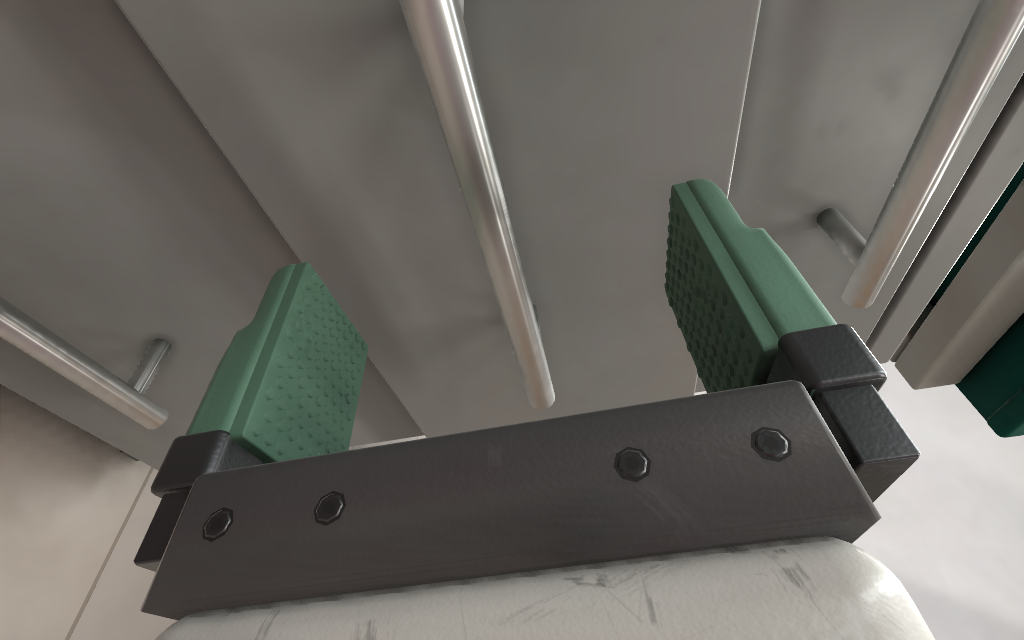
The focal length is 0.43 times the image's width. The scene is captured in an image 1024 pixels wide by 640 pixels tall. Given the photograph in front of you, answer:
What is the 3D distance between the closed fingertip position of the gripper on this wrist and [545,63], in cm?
6.8

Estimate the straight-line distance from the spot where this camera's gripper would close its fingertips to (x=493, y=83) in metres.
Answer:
0.063

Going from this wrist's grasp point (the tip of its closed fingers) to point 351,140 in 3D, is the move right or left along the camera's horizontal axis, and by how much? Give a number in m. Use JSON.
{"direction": "left", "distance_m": 0.050}

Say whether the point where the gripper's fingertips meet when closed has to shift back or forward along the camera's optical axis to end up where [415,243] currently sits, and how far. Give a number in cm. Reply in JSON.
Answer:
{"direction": "forward", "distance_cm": 5.6}

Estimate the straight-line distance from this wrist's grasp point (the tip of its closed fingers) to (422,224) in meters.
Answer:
0.064

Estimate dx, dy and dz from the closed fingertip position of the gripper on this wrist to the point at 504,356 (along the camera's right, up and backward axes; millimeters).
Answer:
(0, -32, -114)

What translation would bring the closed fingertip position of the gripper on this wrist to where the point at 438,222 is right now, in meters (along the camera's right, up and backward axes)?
(-0.025, 0.026, -0.049)

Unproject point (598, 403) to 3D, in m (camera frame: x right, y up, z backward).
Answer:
(0.054, -0.052, -0.285)

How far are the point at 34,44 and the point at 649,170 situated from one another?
0.212 metres

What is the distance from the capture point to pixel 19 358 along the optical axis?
261 mm

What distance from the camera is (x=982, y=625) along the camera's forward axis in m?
1.002

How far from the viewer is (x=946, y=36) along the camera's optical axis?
0.541ft

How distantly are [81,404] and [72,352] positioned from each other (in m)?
0.129

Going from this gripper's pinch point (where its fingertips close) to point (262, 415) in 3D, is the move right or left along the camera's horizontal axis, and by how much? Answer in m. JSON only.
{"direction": "left", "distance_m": 0.047}

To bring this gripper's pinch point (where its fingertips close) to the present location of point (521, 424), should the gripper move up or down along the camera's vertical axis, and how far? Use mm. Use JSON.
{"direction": "down", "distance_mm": 28}

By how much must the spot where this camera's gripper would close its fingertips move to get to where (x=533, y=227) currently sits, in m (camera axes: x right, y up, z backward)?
(0.013, 0.025, -0.054)

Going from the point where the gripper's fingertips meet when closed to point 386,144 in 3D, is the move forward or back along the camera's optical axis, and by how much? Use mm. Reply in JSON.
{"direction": "forward", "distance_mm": 25}

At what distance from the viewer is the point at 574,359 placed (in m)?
0.250

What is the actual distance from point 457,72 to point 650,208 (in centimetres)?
10.5

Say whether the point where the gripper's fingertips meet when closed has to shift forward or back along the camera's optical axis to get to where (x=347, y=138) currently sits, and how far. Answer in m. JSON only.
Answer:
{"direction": "forward", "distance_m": 0.023}
